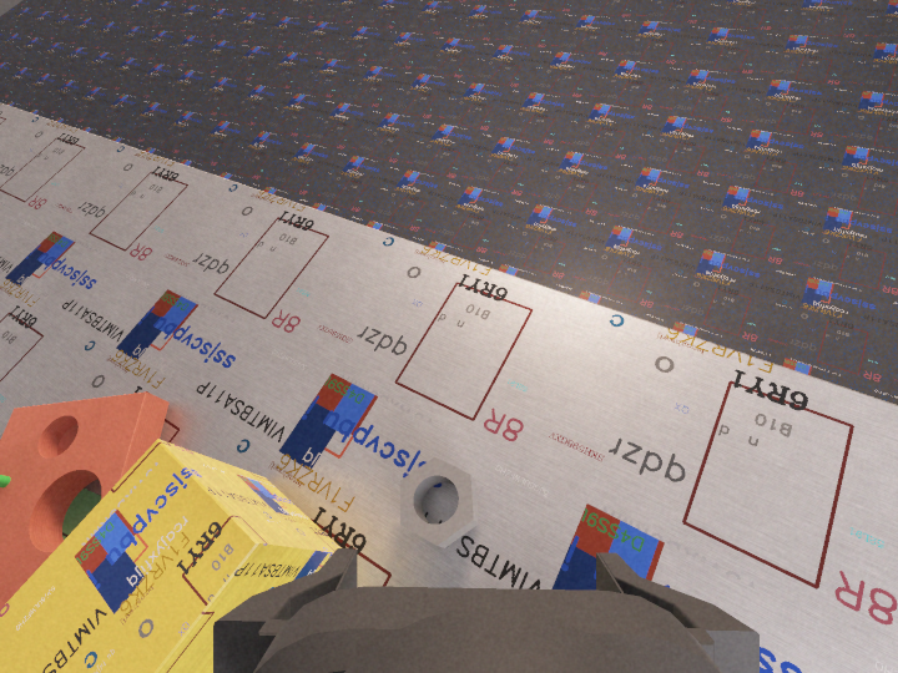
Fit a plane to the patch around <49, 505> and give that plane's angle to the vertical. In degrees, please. 0 deg
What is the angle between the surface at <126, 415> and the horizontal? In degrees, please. 0 deg
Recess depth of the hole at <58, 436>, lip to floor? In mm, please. 14 mm
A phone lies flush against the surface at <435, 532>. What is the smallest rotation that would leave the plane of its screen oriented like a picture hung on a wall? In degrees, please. 90 deg
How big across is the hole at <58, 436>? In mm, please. 29 mm
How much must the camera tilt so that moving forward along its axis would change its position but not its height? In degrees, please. 60 deg
